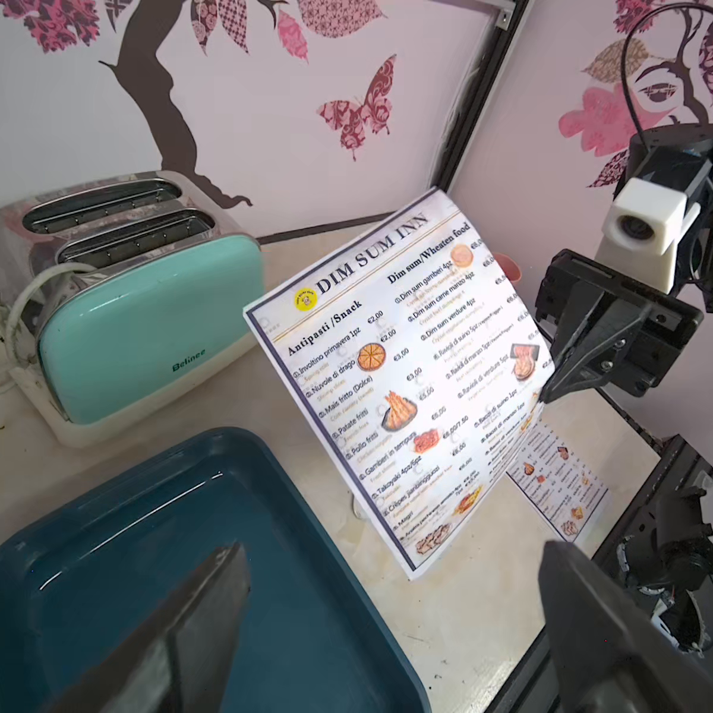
- If a marble started at the dark teal tray at column 70, row 585 and rolled straight toward the left edge of the photo, would it cross the photo's centre line?
= no
- Hooking the toaster and towing it rightward across the picture would take it which way, away from the centre or toward the centre?
= toward the centre
- If this image were rotated 180 degrees, which side of the toaster would the gripper be on, left or right?
= left
- Is there more horizontal room between the dark teal tray at column 70, row 585 and the left edge of the photo than between it and the right edge?
= no
